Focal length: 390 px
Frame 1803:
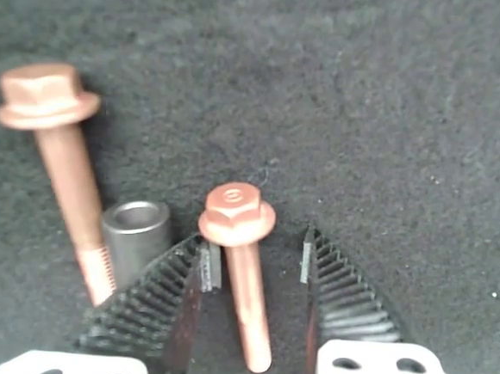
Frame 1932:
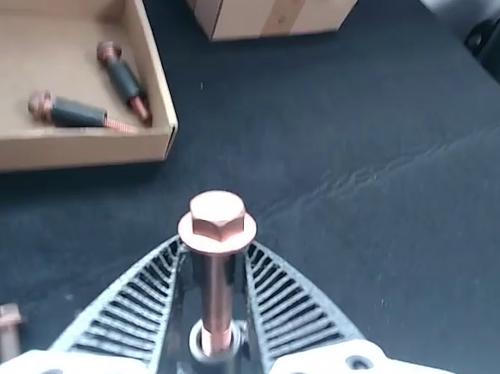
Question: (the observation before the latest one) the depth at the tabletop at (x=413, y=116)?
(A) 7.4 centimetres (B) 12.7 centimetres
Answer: (B) 12.7 centimetres

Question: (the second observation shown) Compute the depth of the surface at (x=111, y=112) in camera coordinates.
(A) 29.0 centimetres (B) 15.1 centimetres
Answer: (A) 29.0 centimetres

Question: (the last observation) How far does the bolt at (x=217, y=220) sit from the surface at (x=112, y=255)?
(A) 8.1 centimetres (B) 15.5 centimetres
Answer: (B) 15.5 centimetres

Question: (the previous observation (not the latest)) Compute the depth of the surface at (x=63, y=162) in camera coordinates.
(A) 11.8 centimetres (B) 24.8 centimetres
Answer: (A) 11.8 centimetres

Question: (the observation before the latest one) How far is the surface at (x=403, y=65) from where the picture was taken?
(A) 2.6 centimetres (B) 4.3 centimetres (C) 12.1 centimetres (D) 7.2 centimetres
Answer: (C) 12.1 centimetres

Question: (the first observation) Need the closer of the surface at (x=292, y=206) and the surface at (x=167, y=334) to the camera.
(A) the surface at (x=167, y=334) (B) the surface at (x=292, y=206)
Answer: (A) the surface at (x=167, y=334)

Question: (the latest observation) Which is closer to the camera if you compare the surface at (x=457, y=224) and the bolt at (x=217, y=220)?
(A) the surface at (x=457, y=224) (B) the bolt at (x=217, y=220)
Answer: (B) the bolt at (x=217, y=220)

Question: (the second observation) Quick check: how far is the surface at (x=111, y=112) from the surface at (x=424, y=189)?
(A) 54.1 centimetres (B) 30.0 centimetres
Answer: (B) 30.0 centimetres

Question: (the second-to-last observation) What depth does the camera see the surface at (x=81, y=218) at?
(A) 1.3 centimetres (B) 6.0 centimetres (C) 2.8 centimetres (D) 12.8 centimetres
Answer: (D) 12.8 centimetres

